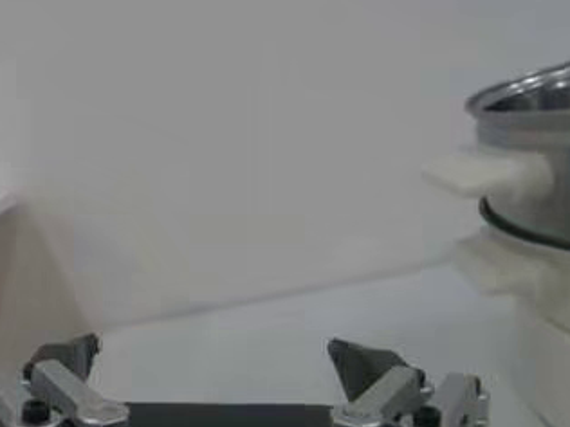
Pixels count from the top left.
point (2, 123) depth estimate (mm): 683
point (8, 81) distance from viewpoint (mm): 670
point (206, 328) range from camera (mm): 696
